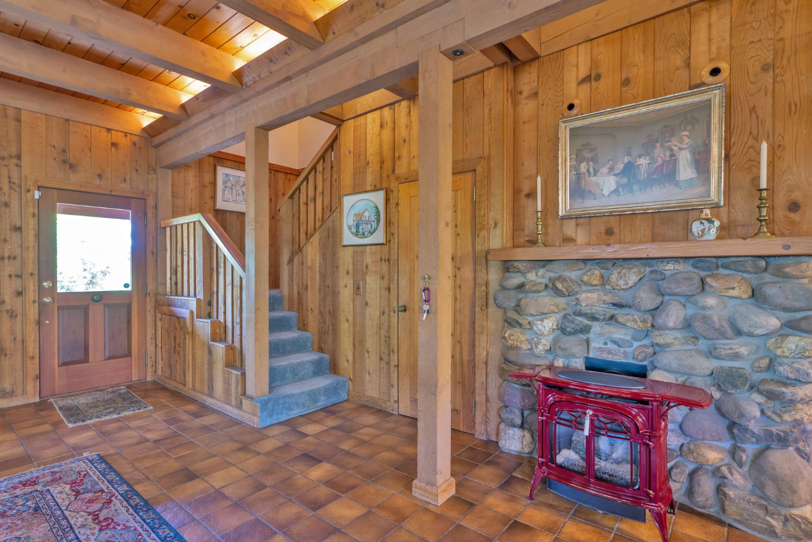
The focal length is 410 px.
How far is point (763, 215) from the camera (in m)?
1.96
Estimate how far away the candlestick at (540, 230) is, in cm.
272.1
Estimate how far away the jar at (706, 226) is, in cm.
215.3
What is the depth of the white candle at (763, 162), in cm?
200.1
